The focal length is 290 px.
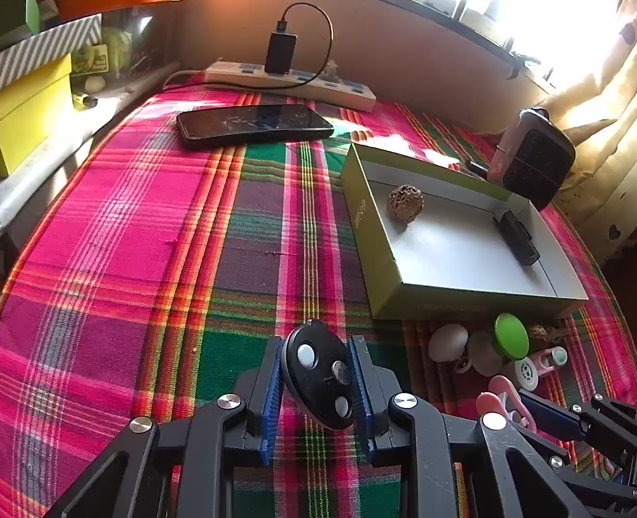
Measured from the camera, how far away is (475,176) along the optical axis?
0.364m

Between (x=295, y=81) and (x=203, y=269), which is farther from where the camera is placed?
(x=295, y=81)

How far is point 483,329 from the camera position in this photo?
7.25 inches

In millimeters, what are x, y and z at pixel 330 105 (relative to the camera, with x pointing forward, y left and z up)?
(380, -18, 218)

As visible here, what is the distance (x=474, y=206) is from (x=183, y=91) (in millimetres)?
400

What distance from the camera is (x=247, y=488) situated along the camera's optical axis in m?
0.095

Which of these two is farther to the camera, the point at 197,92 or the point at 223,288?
the point at 197,92

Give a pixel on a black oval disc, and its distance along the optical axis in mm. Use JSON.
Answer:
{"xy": [321, 378], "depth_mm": 105}

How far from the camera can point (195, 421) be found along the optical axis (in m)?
0.066

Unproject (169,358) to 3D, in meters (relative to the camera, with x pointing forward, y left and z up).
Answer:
(0.124, 0.072, -0.048)

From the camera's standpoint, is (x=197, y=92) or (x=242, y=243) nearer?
(x=242, y=243)

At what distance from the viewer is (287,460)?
108 millimetres

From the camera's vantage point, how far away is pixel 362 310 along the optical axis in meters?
0.171

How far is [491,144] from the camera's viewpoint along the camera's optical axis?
0.546 m

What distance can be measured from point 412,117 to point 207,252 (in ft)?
1.472

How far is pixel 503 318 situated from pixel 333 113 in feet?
1.074

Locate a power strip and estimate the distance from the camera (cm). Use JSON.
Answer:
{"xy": [291, 83], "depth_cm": 36.6}

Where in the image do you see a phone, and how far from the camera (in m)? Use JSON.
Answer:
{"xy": [255, 125], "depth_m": 0.265}

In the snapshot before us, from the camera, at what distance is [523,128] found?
28.2 cm

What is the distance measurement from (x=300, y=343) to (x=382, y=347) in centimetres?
6.9
